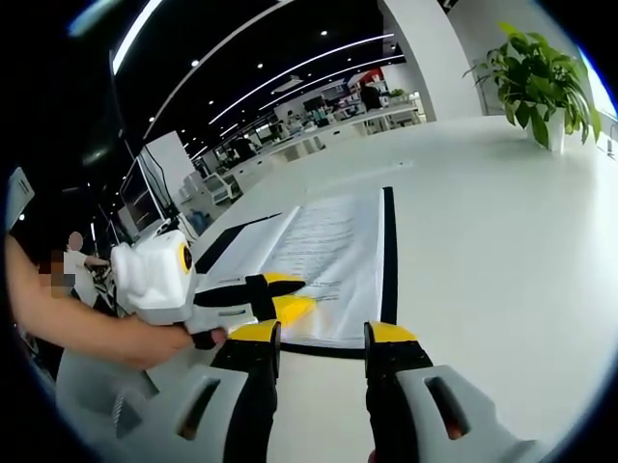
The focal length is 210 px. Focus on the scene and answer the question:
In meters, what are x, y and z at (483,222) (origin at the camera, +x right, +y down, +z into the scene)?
(0.215, -0.018, 0.199)

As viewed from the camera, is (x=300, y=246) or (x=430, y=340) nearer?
(x=430, y=340)

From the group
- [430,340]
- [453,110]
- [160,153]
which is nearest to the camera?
[430,340]

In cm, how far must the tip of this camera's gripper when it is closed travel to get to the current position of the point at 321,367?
6.2

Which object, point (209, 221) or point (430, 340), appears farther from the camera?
point (209, 221)

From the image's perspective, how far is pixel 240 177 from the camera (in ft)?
9.185

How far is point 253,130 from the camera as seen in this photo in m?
5.056

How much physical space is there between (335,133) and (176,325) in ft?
8.059

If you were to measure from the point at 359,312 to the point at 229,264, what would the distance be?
0.973 ft

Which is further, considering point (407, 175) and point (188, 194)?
point (188, 194)

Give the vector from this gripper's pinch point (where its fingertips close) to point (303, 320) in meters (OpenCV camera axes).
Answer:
(-0.018, 0.023, 0.067)

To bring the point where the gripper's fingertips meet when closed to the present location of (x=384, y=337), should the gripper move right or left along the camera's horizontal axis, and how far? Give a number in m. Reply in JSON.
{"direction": "right", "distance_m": 0.028}

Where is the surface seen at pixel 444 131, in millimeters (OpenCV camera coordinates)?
(479, -393, 582)

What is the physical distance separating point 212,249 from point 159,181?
32.7 centimetres

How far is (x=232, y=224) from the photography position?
2.013 feet

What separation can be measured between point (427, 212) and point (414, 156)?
28.4cm

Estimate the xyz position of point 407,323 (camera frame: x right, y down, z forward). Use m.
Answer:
(0.079, 0.077, 0.156)

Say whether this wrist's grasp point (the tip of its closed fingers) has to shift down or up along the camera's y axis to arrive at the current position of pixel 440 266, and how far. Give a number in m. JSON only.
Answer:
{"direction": "up", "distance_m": 0.029}

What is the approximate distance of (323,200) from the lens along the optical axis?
42.1cm

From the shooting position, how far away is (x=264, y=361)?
67 mm

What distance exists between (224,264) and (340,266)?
0.873ft

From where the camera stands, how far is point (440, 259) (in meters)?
0.193

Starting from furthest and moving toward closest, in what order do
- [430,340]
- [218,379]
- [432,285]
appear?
[432,285] > [430,340] > [218,379]

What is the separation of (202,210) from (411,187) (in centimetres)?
394.3

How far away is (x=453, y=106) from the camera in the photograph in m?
1.746

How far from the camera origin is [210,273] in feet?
1.270

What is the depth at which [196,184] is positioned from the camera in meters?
3.240
